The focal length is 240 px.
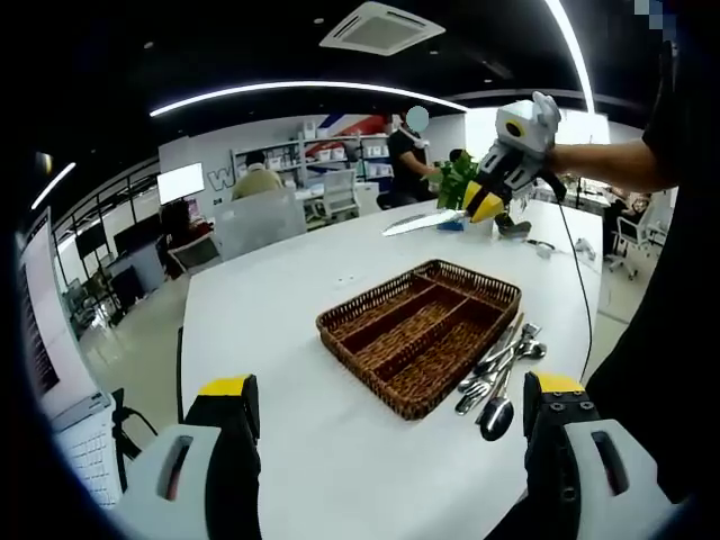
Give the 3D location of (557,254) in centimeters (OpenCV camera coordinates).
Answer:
(63.0, -8.0, 69.2)

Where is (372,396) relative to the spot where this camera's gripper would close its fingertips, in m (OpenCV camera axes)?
(-0.013, 0.126, 0.196)

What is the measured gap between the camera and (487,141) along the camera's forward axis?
179.18 inches

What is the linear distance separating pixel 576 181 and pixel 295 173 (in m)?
5.67

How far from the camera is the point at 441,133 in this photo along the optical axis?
17.745 ft

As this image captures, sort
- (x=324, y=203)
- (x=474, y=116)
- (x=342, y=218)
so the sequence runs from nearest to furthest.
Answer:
1. (x=324, y=203)
2. (x=342, y=218)
3. (x=474, y=116)

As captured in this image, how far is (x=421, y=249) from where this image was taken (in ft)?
2.67

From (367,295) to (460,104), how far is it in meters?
6.32

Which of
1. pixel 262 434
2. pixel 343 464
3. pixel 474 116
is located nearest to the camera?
pixel 343 464

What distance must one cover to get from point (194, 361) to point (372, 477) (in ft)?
1.44

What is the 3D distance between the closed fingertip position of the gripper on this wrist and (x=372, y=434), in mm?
208

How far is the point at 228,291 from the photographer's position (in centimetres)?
65.4

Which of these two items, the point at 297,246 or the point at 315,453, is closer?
the point at 315,453

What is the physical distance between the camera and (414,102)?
4.84 m

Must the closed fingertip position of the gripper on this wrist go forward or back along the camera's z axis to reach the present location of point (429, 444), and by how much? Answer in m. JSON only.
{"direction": "forward", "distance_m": 0.117}

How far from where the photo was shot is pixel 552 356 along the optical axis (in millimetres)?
329

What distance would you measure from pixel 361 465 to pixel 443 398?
0.486 feet

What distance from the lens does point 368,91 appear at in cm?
410.8

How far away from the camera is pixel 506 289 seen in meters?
0.47

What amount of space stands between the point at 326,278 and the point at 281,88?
4707 mm

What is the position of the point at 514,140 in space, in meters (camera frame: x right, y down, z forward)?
(0.167, -0.174, 0.233)

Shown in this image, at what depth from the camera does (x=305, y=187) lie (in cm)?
494.1

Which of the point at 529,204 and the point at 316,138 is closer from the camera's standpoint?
the point at 529,204

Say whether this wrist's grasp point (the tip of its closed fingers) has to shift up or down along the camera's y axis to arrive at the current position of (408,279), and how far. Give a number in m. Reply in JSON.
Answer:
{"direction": "up", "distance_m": 0.044}

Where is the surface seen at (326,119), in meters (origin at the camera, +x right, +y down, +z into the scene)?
(-1.347, -3.735, 4.660)

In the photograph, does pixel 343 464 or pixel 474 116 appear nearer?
pixel 343 464

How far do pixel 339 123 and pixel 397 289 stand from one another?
581.4cm
